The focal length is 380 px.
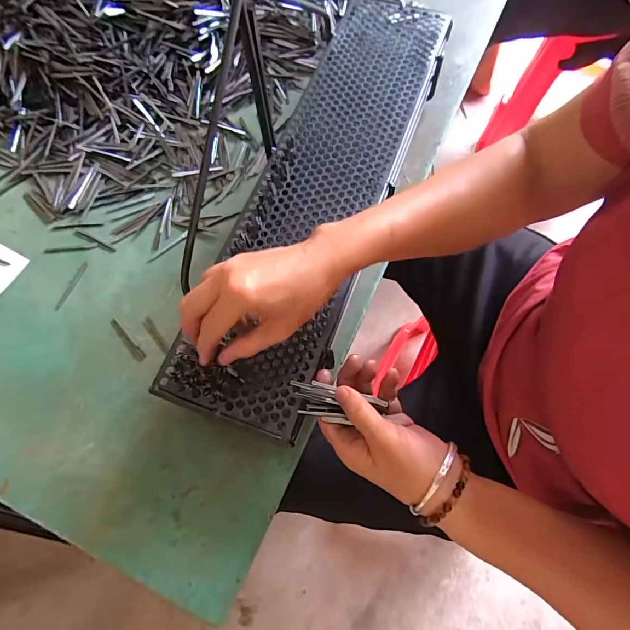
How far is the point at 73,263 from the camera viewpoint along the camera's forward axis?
0.496 meters

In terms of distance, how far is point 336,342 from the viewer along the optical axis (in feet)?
1.447

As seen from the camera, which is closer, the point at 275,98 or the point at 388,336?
the point at 275,98

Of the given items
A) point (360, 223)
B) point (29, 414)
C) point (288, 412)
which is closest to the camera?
point (360, 223)

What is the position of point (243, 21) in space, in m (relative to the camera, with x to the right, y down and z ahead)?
(-0.062, -0.258, 0.345)

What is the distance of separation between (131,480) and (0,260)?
34.2cm

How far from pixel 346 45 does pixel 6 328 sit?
569 mm

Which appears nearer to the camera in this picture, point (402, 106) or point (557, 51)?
point (402, 106)

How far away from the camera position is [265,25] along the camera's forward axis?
602 mm

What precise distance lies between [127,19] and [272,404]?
626mm

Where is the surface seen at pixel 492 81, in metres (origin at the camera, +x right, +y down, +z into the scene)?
(0.642, -0.837, 1.386)

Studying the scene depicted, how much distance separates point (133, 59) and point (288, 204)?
37.1 cm

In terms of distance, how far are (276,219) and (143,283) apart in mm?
191

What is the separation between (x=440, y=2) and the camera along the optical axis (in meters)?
0.664

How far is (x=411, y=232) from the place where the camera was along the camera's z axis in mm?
316

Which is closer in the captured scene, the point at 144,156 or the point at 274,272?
the point at 274,272

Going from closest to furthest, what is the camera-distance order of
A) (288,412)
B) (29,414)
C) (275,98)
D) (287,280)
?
(287,280) < (288,412) < (29,414) < (275,98)

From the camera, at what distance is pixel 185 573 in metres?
0.364

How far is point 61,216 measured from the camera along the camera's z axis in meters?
0.523

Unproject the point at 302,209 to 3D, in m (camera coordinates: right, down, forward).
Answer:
(-0.013, -0.117, 0.429)

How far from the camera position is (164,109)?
0.578 m

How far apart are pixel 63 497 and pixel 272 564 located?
0.662m

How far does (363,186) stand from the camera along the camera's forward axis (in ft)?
1.438
